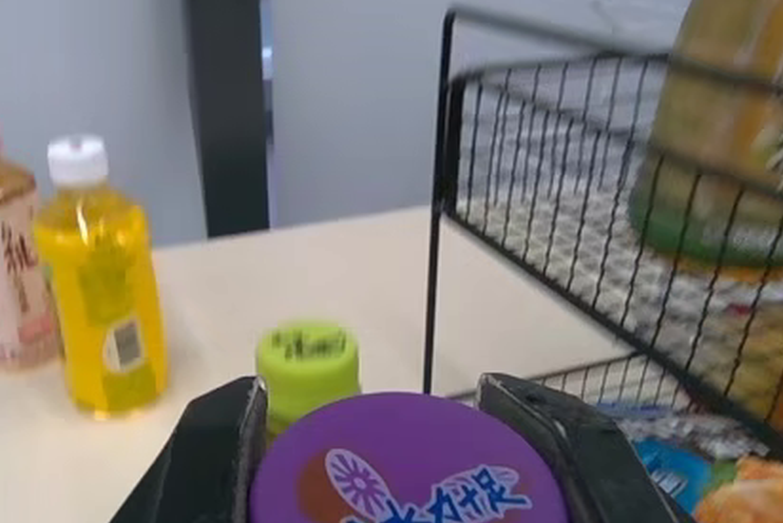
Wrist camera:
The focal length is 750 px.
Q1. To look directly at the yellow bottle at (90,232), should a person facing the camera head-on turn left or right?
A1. Right.

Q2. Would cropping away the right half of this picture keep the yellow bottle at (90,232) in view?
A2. Yes.

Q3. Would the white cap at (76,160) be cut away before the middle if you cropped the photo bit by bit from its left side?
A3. Yes.

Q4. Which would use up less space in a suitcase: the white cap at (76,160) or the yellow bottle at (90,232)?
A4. The white cap.

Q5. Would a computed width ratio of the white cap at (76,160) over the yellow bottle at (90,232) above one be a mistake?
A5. Yes.

